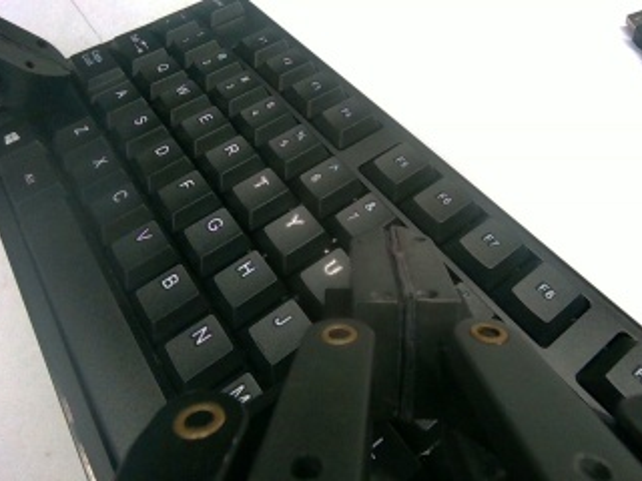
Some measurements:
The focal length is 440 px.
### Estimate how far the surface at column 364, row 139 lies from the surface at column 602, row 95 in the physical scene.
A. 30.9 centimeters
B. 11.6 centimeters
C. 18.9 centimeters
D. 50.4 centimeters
B

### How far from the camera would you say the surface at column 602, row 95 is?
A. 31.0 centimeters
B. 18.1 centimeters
B

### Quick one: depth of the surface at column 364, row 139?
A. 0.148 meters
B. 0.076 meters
A

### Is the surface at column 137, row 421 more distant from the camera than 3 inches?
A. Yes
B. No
A

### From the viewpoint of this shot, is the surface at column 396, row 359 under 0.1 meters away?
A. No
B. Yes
B

